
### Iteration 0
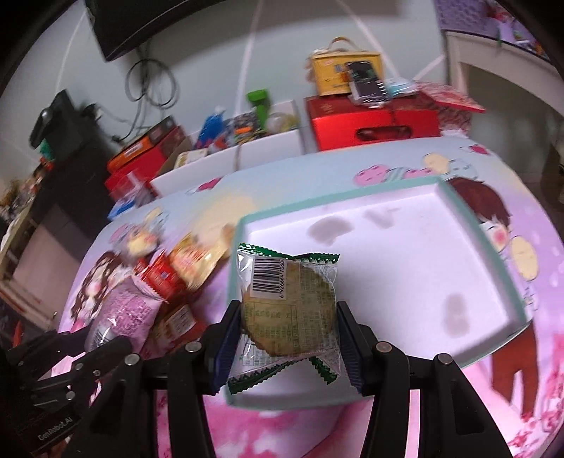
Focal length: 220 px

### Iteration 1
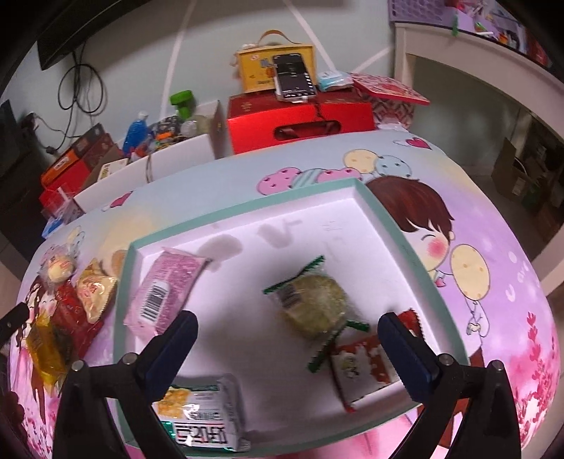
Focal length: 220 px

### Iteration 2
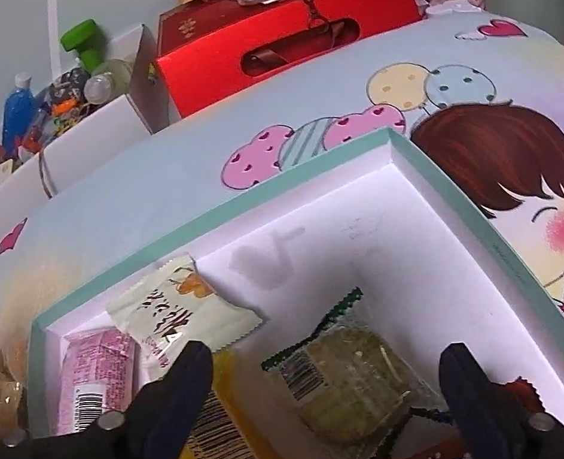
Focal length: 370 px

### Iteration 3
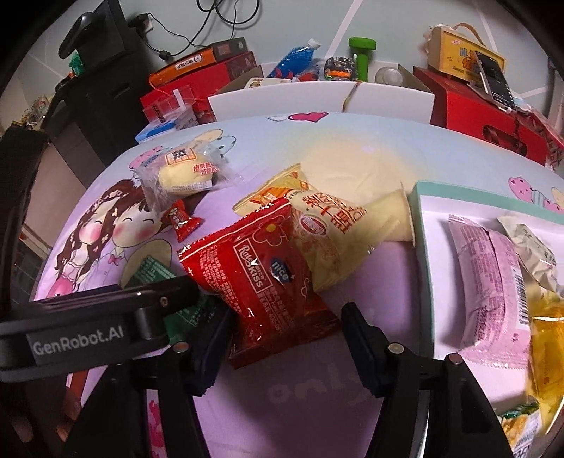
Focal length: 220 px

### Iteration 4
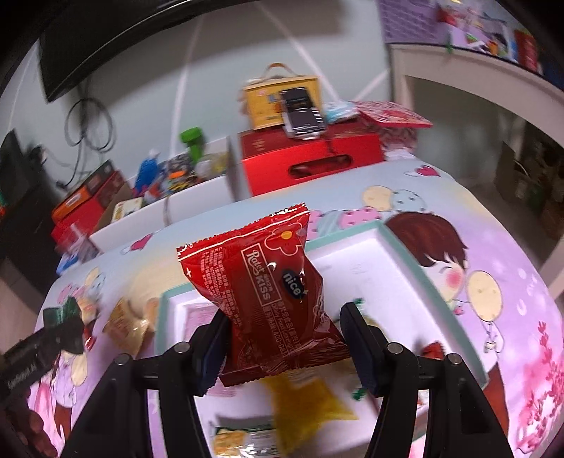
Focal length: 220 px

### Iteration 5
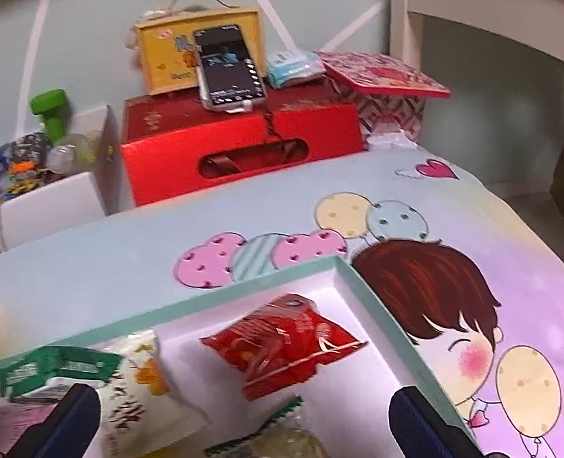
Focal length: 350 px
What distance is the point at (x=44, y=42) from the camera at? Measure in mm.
It's about 476 mm away.

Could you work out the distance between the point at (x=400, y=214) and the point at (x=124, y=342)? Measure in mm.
Somewhere around 261 mm.

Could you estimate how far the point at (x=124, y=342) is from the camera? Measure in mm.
About 213 mm from the camera.

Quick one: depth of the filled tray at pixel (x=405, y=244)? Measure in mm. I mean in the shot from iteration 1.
That's 181 mm.

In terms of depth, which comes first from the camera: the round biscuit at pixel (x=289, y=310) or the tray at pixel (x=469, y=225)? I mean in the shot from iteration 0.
Closer: the round biscuit

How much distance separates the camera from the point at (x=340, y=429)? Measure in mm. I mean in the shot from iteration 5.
The point at (x=340, y=429) sits about 175 mm away.

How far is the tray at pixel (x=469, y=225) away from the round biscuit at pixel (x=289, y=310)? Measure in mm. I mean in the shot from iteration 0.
That's roughly 250 mm.

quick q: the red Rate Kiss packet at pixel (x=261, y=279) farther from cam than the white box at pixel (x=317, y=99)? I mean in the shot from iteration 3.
no

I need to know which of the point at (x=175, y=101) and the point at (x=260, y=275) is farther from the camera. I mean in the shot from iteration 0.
It would be the point at (x=175, y=101).

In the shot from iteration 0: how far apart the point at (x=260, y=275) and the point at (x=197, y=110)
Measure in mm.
I get 795 mm.

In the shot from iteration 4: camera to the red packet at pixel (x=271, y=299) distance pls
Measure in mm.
Somewhere near 96 mm.

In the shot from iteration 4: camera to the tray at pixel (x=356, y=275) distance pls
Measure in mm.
Somewhere near 243 mm.

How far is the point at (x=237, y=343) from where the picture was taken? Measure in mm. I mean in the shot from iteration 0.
Roughly 98 mm.

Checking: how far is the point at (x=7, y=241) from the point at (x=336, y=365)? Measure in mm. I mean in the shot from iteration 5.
Around 421 mm, point to point.

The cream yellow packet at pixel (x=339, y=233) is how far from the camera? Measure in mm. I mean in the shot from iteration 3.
119 mm from the camera.

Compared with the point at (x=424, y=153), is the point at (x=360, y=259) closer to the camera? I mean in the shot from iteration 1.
yes

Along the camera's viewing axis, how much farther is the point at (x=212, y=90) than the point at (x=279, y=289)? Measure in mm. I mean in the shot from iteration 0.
Depth difference is 463 mm.

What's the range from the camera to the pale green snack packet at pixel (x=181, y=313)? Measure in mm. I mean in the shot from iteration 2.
Depth: 184 mm.

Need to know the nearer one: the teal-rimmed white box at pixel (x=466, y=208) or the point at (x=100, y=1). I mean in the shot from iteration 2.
The nearer one is the teal-rimmed white box at pixel (x=466, y=208).

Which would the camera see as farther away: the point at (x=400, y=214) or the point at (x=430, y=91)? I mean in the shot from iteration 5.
The point at (x=430, y=91), it's more distant.

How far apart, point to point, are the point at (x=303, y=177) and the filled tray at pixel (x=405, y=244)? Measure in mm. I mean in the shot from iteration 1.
approx 175 mm

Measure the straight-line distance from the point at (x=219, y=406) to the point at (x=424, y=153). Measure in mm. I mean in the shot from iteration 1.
I get 443 mm.

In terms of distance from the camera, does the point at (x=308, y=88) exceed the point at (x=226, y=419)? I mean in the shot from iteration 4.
yes

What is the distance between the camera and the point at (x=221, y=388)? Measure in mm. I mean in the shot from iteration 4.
It's about 180 mm away.

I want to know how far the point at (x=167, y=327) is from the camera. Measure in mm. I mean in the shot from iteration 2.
178 mm, roughly.

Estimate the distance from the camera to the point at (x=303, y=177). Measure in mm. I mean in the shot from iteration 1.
Maybe 298 mm.

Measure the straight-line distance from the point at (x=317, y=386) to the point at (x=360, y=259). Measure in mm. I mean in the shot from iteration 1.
Estimated: 125 mm.

